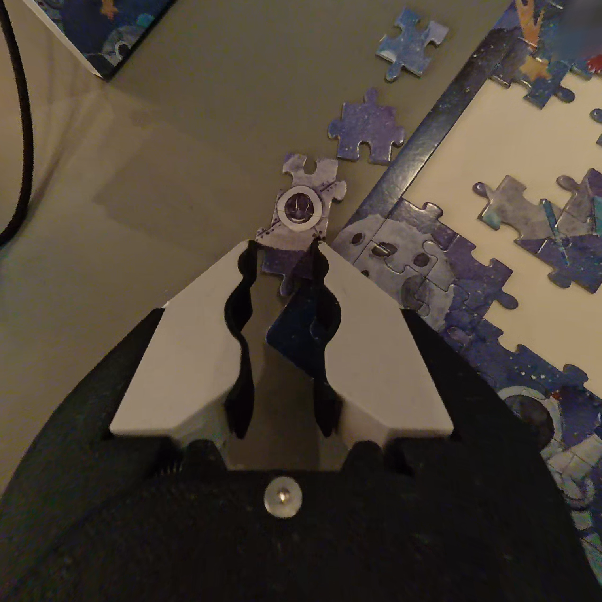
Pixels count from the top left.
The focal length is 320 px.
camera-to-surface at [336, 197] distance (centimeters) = 16
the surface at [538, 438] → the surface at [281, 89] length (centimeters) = 21
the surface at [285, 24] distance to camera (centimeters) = 16
